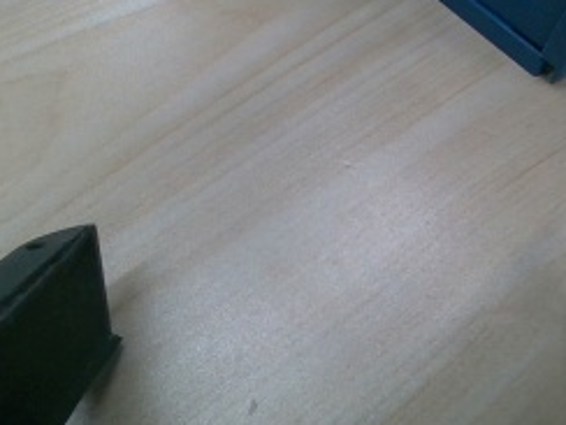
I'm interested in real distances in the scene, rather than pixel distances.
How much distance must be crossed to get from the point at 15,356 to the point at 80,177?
0.196ft

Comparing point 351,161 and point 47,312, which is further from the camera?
point 351,161

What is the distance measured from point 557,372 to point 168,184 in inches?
3.49

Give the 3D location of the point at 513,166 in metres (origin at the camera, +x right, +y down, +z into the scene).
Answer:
(0.053, -0.011, 0.114)

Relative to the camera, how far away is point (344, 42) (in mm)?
132

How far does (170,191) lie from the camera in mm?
114

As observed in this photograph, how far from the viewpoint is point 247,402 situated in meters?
0.093

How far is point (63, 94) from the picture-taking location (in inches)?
4.98

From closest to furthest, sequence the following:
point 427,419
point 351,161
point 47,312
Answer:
1. point 47,312
2. point 427,419
3. point 351,161

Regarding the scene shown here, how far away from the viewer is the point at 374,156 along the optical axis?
0.116 m

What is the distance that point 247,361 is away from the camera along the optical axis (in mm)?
97

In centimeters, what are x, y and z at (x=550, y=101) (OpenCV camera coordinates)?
(6.6, -2.7, 12.2)

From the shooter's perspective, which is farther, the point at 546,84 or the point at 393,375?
the point at 546,84

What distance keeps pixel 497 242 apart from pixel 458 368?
0.093 ft

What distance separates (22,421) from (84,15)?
11.2 centimetres

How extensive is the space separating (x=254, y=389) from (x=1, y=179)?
7.5cm

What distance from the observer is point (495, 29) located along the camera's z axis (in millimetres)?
127

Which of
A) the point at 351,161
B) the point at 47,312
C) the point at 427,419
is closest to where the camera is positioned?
the point at 47,312

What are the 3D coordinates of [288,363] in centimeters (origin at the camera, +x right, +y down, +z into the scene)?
(0.1, 2.9, 9.6)

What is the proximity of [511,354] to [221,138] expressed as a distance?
0.077 meters

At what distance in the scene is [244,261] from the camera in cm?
10.6

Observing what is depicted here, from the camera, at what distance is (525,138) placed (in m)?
0.117

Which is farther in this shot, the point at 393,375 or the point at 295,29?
the point at 295,29
